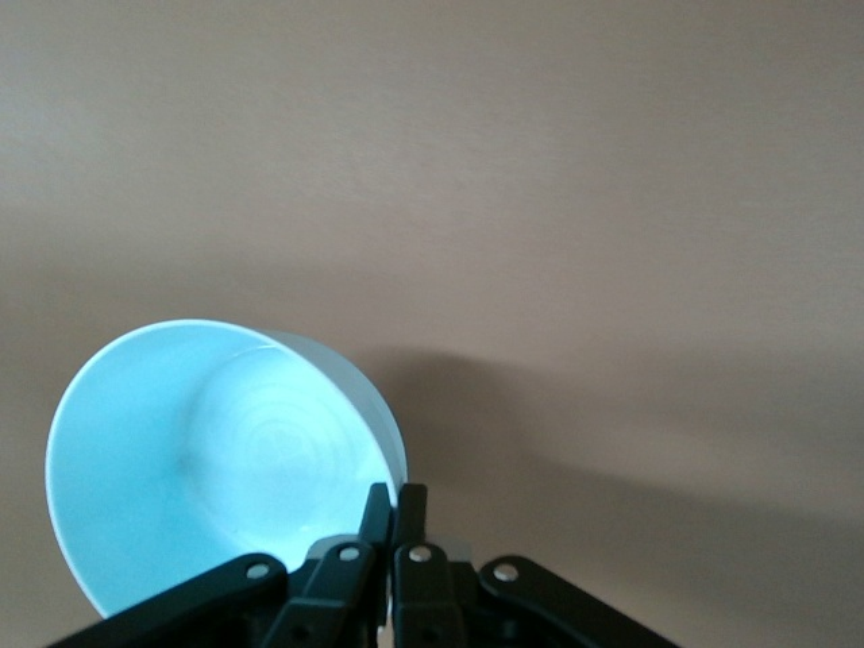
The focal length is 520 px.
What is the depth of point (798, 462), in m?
0.208
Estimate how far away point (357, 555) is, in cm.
11.6
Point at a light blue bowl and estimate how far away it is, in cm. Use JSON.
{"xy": [211, 442], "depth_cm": 20.0}
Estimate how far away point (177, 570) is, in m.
0.180
